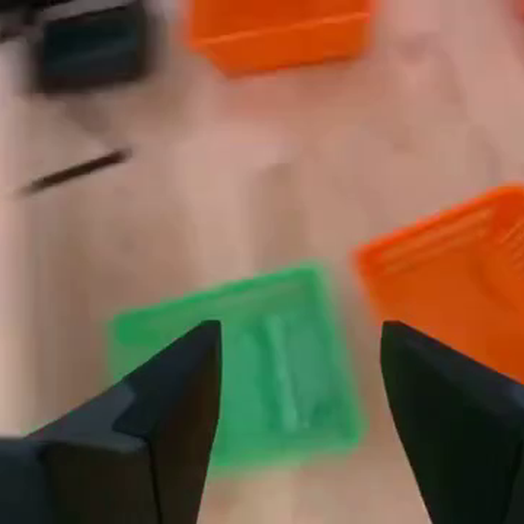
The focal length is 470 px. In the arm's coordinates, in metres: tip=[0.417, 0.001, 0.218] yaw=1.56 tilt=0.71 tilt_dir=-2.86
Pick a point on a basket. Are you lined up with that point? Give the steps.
Basket: at (275, 363)
Spot straight below the gripper: (353, 399)
Error right in the picture ≈ -0.050 m
Error up in the picture ≈ 0.024 m
Picture right, in the arm's axes = (cos(yaw), sin(yaw)) = (cos(1.56), sin(1.56)) = (0.011, 1.000)
Picture up, in the arm's axes = (-sin(yaw), cos(yaw)) = (-1.000, 0.011)
Move = error right × picture right + error up × picture up = -0.050 × (0.011, 1.000) + 0.024 × (-1.000, 0.011) = (-0.025, -0.050) m
Target = tip + move = (0.417, 0.001) + (-0.025, -0.050) = (0.392, -0.049) m
Distance to move = √((-0.025)² + (-0.050)²) = 0.056 m
Lined up (within 0.02 m)? 0.056 ≥ 0.02, so no
